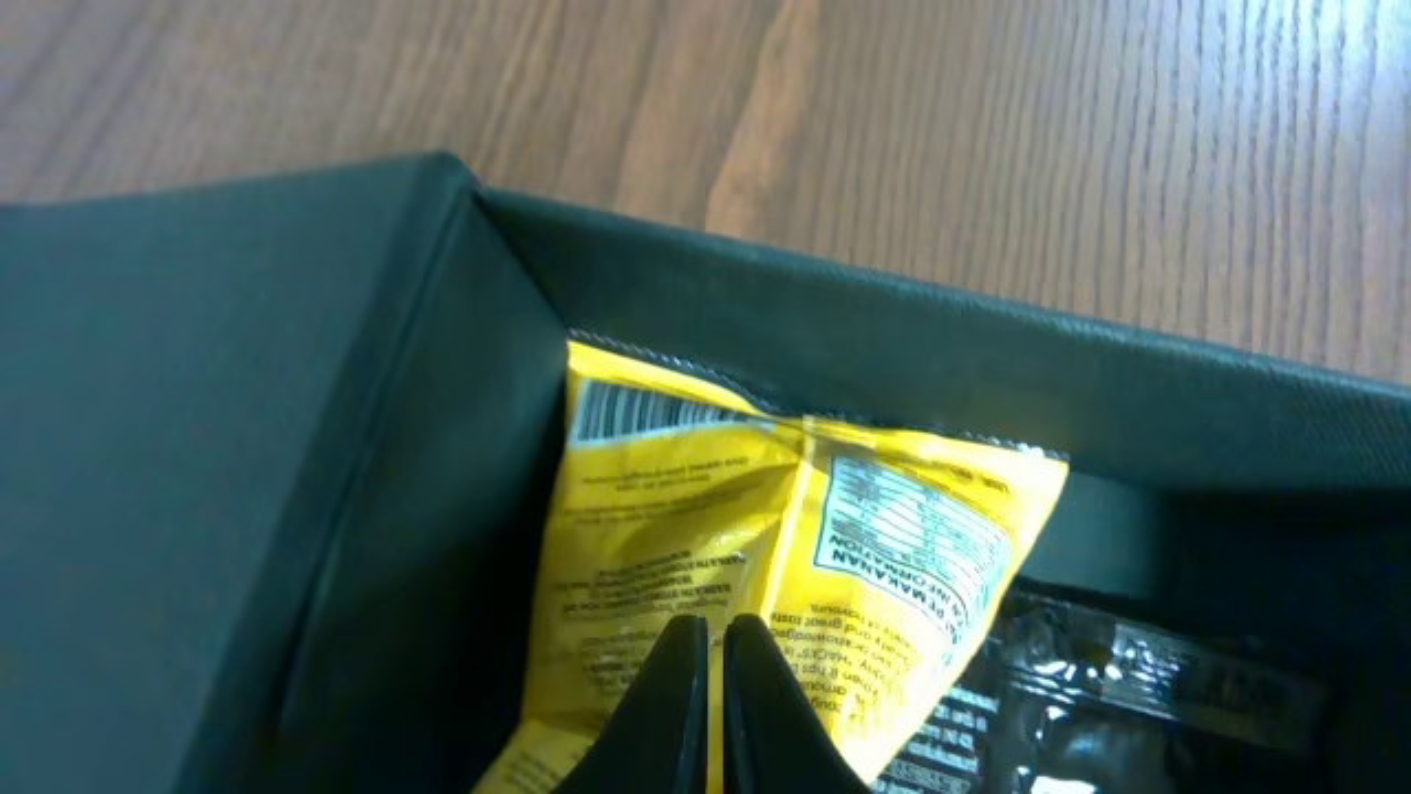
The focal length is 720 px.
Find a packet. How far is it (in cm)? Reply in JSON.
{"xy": [841, 528], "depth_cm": 11.9}
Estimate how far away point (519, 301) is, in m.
0.124
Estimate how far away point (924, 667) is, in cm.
11.7
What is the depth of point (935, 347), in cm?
11.4
